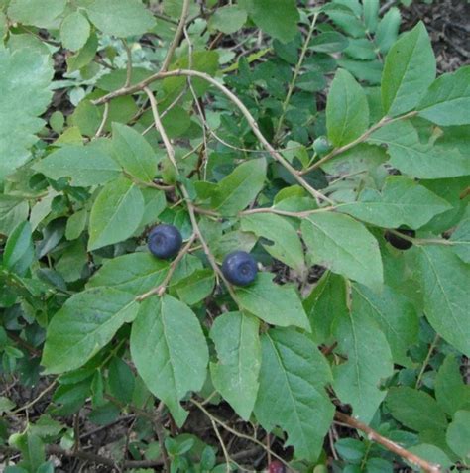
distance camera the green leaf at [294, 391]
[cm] 26.5 centimeters
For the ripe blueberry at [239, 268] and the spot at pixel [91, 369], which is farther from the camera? the spot at pixel [91, 369]
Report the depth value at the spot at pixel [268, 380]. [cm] 26.5 centimeters
